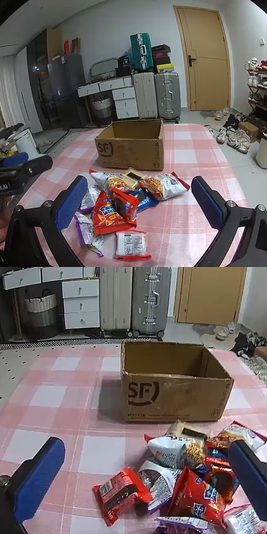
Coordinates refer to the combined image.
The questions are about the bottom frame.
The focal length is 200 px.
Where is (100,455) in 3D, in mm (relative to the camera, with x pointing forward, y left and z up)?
(344, 58, -99)

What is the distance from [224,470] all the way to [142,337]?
186.1 centimetres

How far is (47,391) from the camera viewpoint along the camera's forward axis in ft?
1.58

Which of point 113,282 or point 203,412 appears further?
point 113,282

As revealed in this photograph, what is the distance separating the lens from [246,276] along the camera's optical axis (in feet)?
6.47

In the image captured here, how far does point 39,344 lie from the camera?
1773 millimetres

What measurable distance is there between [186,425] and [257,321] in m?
2.52

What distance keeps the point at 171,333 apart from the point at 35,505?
87.39 inches

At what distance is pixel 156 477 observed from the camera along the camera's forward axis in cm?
25.0

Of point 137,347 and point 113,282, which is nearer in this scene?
point 137,347

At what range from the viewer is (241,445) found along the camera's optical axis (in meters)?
0.10

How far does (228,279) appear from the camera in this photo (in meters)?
2.00

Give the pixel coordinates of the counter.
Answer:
[56,394]

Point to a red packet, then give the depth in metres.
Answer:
[120, 494], 0.236 metres

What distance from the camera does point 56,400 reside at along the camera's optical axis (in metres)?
0.46

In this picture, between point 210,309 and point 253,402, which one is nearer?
point 253,402

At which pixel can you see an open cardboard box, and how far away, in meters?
(174,397), 0.362 meters

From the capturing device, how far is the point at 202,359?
53.3 centimetres

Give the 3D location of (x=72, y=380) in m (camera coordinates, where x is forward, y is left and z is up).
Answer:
(0.530, 0.170, 0.054)

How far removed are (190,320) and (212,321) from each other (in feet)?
1.09
